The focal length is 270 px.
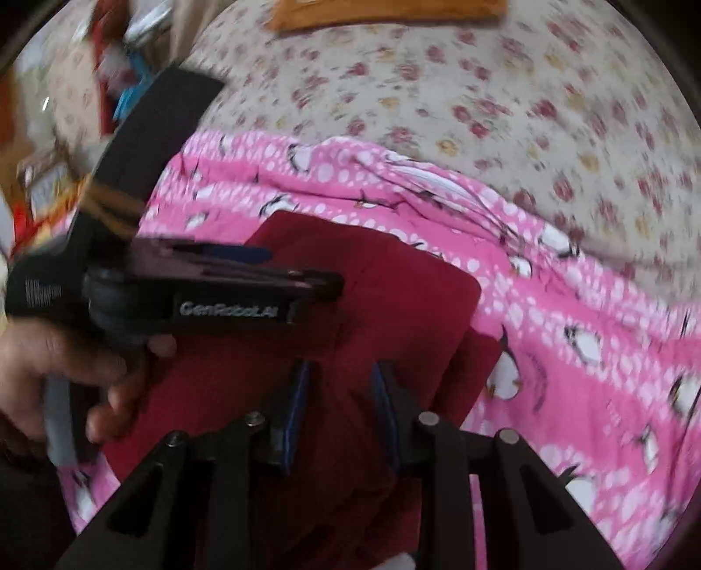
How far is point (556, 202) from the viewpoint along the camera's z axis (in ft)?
0.64

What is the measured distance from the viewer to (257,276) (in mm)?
99

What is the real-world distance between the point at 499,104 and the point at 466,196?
14.7 centimetres

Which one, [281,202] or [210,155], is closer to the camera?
[281,202]

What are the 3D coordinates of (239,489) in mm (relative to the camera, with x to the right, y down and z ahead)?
(-23, 44, 48)

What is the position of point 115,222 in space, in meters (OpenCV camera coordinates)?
(-0.075, -0.026, 0.065)

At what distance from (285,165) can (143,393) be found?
318 mm

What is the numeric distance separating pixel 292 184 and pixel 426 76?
23.8 centimetres

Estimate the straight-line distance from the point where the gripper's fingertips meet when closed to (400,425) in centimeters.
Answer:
5.8

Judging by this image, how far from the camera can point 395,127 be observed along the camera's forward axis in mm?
271

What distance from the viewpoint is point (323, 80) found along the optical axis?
30.7cm

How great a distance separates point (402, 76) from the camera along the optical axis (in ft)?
0.84

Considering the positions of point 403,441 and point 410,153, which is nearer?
point 403,441

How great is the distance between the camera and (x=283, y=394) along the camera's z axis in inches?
3.49

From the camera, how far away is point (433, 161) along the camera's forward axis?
0.25m

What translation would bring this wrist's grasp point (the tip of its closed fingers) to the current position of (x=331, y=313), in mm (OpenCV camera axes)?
(-5, -29, 14)

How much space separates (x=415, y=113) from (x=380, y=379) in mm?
312

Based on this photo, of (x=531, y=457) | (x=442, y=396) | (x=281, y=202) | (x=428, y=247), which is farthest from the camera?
(x=281, y=202)

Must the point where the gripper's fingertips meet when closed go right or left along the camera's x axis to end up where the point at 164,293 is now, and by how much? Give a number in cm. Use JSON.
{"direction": "left", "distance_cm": 5.4}

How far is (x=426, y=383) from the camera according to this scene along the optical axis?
4.41 inches

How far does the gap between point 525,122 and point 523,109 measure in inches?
0.82

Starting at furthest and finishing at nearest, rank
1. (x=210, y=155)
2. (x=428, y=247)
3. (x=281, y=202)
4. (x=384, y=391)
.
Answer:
1. (x=210, y=155)
2. (x=281, y=202)
3. (x=428, y=247)
4. (x=384, y=391)

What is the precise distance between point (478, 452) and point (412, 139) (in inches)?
12.13

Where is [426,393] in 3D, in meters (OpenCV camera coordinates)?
(0.039, 0.042, 0.110)

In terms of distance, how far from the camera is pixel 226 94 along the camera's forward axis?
425 mm

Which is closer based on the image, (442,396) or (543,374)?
(442,396)

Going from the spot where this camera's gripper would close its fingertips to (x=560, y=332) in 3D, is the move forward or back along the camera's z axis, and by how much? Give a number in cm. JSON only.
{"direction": "forward", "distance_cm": 4.3}
